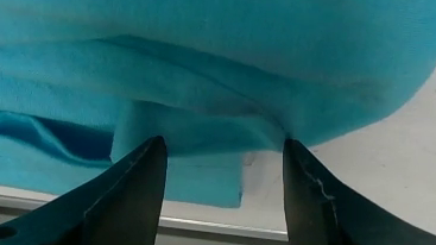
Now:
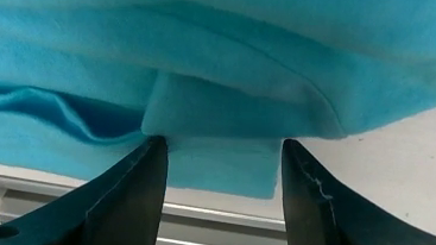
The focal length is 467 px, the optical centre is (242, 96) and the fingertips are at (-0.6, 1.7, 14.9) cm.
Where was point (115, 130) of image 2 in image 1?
[89, 149]
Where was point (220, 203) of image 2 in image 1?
[194, 214]
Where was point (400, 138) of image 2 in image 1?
[352, 149]
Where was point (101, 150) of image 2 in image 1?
[77, 168]
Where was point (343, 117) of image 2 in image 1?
[291, 133]
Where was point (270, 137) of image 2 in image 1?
[230, 152]
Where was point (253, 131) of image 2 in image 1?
[214, 148]
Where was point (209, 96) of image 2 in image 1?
[169, 118]
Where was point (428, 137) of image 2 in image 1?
[377, 147]
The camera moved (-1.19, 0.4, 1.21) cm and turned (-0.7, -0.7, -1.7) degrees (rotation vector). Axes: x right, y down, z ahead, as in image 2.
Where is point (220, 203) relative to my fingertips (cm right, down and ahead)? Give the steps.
Match in image 1: (194, 214)
Lens distortion: small
Corrected for the turn = (194, 214) rotated by (0.7, 0.7, 1.7) degrees = (197, 206)
Shift in x = 197 − 220 = -23 px
Pixels from centre = 197 − 242 = -45 px
Depth = (focal length × move right − pixels from centre × move ahead) ÷ shift = (467 × (-1.19) − (-45) × 1.21) ÷ (-23) = (-555.73 − (-54.45)) ÷ (-23) = -501.28 ÷ (-23) = 21.8 cm
Right of the camera = (x − centre x) × depth ÷ focal length = (220 − 242) × 21.8 ÷ 467 = -1.0 cm
Down from the camera = (y − centre y) × depth ÷ focal length = (203 − 96) × 21.8 ÷ 467 = 5.0 cm
From the fingertips = (right, down, depth) − fingertips = (-1.0, 5.0, 21.8) − (-0.6, 1.7, 14.9) = (-0.4, 3.3, 6.9) cm
Between the fingers? no
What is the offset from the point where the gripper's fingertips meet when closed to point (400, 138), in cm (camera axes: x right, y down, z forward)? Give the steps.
Match in image 1: (352, 149)
Lens distortion: small
Corrected for the turn = (352, 149) rotated by (0.7, 0.7, 1.7) degrees = (356, 147)
Shift in x = 356 − 400 = -44 px
Pixels from centre = 356 − 242 = 114 px
Depth = (focal length × move right − pixels from centre × move ahead) ÷ shift = (467 × (-1.19) − 114 × 1.21) ÷ (-44) = (-555.73 − 137.94) ÷ (-44) = -693.67 ÷ (-44) = 15.8 cm
Right of the camera = (x − centre x) × depth ÷ focal length = (400 − 242) × 15.8 ÷ 467 = 5.3 cm
Down from the camera = (y − centre y) × depth ÷ focal length = (138 − 96) × 15.8 ÷ 467 = 1.4 cm
From the fingertips = (right, down, depth) − fingertips = (5.3, 1.4, 15.8) − (-0.6, 1.7, 14.9) = (5.9, -0.3, 0.9) cm
Between the fingers? no
